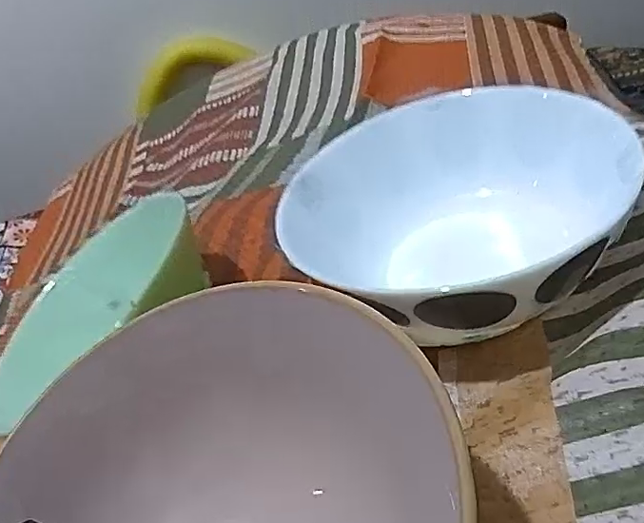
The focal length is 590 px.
<question>How much distance separates the camera from the point at (505, 136)?
[1] 274 millimetres [2] 108 millimetres [3] 172 millimetres [4] 437 millimetres</question>
<answer>1</answer>
<question>What's the front-to-back distance from the point at (566, 405) to the point at (411, 148), relative to the camera?
[1] 1063 millimetres [2] 500 millimetres [3] 110 millimetres [4] 235 millimetres</question>
<answer>3</answer>
<question>Let me know the depth of the point at (529, 518).
[1] 154 millimetres [2] 72 millimetres [3] 330 millimetres [4] 709 millimetres</question>
<answer>1</answer>
